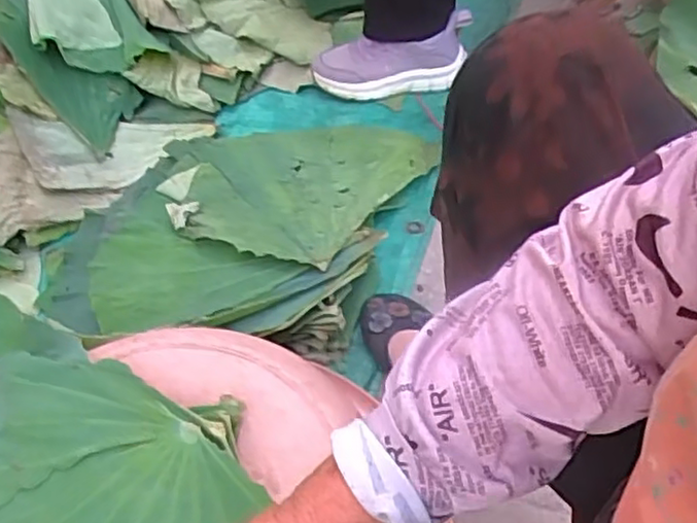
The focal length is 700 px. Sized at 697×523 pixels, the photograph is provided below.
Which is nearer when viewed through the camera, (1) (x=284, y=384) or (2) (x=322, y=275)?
(1) (x=284, y=384)

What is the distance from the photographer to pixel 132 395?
1.836 feet

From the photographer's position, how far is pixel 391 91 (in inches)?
42.98

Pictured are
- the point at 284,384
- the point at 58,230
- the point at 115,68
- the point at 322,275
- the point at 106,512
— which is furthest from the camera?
the point at 115,68

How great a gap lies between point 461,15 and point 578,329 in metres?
0.835

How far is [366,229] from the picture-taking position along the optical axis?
84.6 centimetres

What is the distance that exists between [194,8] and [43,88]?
0.961 ft

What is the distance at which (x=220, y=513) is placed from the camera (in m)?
0.496

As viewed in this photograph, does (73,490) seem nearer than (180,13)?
Yes

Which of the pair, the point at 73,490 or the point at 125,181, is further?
the point at 125,181

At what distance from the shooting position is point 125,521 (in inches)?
20.14

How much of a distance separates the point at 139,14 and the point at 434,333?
940 mm

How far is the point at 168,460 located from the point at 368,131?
653 millimetres

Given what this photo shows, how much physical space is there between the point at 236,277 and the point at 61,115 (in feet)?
1.335

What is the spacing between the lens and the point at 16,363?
1.991ft

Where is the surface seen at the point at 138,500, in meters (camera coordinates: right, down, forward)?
(-0.156, 0.177, 0.519)

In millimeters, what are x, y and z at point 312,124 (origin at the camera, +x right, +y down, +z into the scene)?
(-55, -210, 1074)

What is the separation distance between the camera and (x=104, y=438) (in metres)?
0.547

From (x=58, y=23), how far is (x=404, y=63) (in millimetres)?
511

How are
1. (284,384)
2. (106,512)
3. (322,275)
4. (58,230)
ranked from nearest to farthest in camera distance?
1. (106,512)
2. (284,384)
3. (322,275)
4. (58,230)

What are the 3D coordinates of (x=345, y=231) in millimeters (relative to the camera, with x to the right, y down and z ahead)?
(-4, -36, 834)

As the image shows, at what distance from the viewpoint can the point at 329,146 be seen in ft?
3.396

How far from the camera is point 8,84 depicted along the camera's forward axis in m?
0.979
